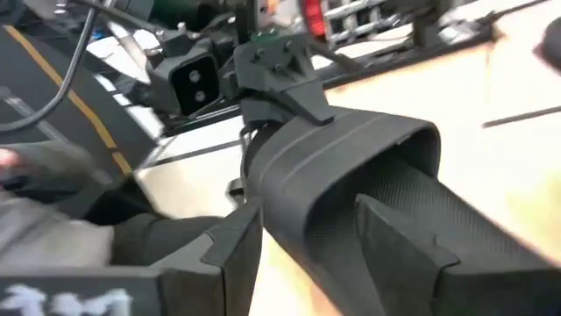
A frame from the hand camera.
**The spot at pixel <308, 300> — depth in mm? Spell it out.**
three hundred five millimetres

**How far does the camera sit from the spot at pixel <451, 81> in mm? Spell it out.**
four hundred sixty-eight millimetres

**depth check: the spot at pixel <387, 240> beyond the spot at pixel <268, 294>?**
no

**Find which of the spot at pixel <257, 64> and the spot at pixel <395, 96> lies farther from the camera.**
the spot at pixel <395, 96>

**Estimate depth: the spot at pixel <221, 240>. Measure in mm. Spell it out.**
sixty-nine millimetres

